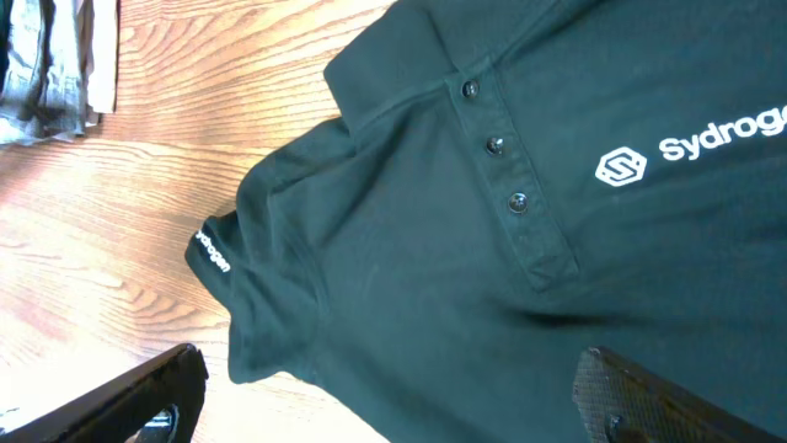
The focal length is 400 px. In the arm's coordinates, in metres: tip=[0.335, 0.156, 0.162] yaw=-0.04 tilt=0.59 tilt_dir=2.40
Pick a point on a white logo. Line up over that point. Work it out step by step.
White logo: pixel (621, 165)
Spot straight below the gripper: (512, 266)
Error right in the image ≈ 0.054 m
Error up in the image ≈ 0.057 m
Image right, in the arm's axes = (cos(yaw), sin(yaw)) = (cos(-0.04), sin(-0.04)) = (0.999, -0.040)
Image up, in the arm's axes = (-sin(yaw), cos(yaw)) = (0.040, 0.999)
Move = error right × image right + error up × image up = 0.054 × (0.999, -0.040) + 0.057 × (0.040, 0.999) = (0.056, 0.055) m
Goal = tip + move = (0.335, 0.156) + (0.056, 0.055) = (0.391, 0.211) m
Distance to move = √(0.056² + 0.055²) = 0.078 m
Already lined up (within 0.02 m)? 0.078 ≥ 0.02, so no
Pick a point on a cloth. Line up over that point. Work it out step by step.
Cloth: pixel (525, 214)
Spot straight below the gripper: (512, 266)
Error right in the image ≈ 0.008 m
Error up in the image ≈ 0.030 m
Image right, in the arm's axes = (cos(yaw), sin(yaw)) = (cos(-0.04), sin(-0.04)) = (0.999, -0.040)
Image up, in the arm's axes = (-sin(yaw), cos(yaw)) = (0.040, 0.999)
Move = error right × image right + error up × image up = 0.008 × (0.999, -0.040) + 0.030 × (0.040, 0.999) = (0.009, 0.030) m
Goal = tip + move = (0.335, 0.156) + (0.009, 0.030) = (0.344, 0.186) m
Distance to move = √(0.009² + 0.030²) = 0.031 m
Already lined up (within 0.02 m)? 0.031 ≥ 0.02, so no
